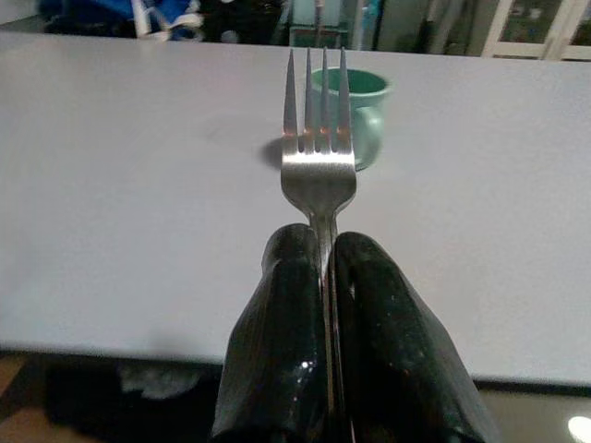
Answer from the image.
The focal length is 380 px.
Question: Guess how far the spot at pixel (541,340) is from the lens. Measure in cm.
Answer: 19.7 centimeters

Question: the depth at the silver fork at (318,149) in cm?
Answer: 13.1 centimeters

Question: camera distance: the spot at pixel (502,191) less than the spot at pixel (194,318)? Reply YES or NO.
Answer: NO

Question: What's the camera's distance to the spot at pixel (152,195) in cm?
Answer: 28.7 centimeters

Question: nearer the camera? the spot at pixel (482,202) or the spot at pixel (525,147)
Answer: the spot at pixel (482,202)

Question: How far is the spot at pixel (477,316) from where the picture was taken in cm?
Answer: 20.9 centimeters

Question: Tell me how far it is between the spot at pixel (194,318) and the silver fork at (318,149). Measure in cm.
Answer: 11.9 centimeters

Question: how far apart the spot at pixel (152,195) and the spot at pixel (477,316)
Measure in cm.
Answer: 23.7 centimeters

